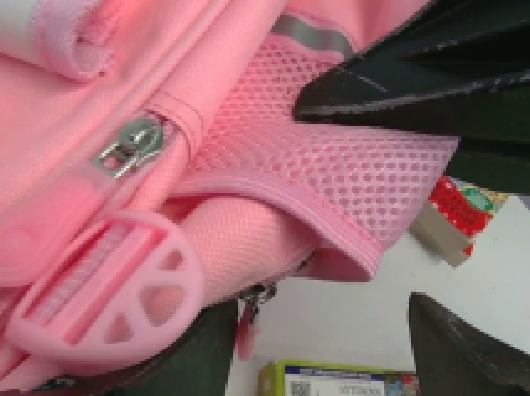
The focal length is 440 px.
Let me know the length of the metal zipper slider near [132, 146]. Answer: 18 millimeters
